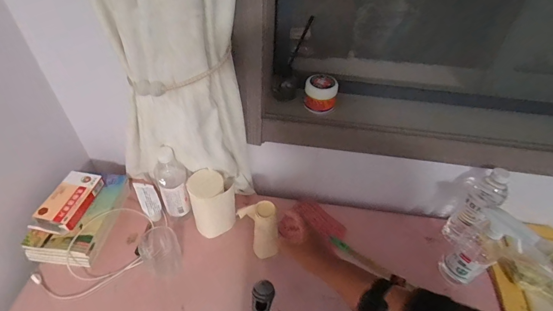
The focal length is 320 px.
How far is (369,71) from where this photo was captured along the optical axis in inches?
36.97

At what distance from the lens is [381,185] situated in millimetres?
806

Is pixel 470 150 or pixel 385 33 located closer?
pixel 470 150

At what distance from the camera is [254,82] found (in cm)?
61.5

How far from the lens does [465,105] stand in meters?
0.749

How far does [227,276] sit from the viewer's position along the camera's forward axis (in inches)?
27.10

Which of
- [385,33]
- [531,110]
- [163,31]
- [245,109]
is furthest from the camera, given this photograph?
[385,33]

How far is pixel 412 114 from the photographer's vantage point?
76.9 cm

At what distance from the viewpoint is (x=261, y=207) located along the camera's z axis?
62.6 cm

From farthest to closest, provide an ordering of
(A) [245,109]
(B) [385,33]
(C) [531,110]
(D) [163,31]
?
(B) [385,33] → (C) [531,110] → (A) [245,109] → (D) [163,31]

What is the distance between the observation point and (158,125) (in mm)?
608

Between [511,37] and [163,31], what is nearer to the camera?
[163,31]

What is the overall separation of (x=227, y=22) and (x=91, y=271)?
0.588 metres

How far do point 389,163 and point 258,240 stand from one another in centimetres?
33.8

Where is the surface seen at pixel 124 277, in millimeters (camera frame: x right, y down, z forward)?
(-314, 250, 665)

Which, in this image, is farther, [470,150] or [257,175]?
[257,175]

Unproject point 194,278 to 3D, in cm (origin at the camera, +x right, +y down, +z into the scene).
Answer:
(-17.2, 25.9, 68.2)

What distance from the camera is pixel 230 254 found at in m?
0.713

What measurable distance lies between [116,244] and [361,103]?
65.3cm

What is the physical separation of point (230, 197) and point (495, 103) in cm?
62.6

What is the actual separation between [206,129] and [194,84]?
10.1 cm

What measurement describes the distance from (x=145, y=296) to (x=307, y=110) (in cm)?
50.5

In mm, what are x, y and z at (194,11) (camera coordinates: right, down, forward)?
(-113, -197, 428)
